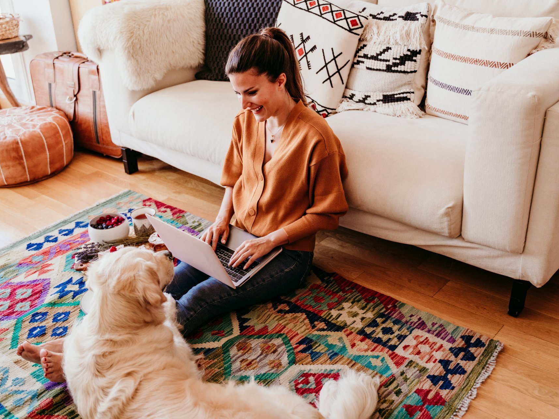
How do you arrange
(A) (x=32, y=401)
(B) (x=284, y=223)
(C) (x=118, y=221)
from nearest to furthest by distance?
(A) (x=32, y=401) < (B) (x=284, y=223) < (C) (x=118, y=221)

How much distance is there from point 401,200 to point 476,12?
837 millimetres

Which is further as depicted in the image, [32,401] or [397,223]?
[397,223]

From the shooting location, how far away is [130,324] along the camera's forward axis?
116cm

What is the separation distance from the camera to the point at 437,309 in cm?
173

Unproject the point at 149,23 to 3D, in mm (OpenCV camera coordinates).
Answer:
(-627, -899, 2485)

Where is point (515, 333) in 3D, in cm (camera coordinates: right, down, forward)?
(73, 38, 161)

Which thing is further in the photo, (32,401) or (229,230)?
(229,230)

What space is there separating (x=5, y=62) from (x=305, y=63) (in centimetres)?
276

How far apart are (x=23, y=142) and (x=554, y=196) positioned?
2360 millimetres

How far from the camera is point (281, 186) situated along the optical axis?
5.46 feet

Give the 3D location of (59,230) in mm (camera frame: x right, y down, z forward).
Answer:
(-963, 94, 2245)

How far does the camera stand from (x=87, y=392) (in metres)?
1.10

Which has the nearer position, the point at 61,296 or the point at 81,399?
the point at 81,399

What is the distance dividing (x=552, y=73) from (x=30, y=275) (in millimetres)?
1894

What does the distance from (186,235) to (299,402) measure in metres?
0.59

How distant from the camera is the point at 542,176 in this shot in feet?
4.77

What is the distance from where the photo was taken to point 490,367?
1.49 m

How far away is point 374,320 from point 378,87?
0.97 metres

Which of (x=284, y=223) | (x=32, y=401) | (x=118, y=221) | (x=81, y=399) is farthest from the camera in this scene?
(x=118, y=221)

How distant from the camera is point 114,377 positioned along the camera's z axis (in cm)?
110

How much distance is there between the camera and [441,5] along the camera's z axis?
202 centimetres

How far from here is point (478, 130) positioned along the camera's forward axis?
1.48m
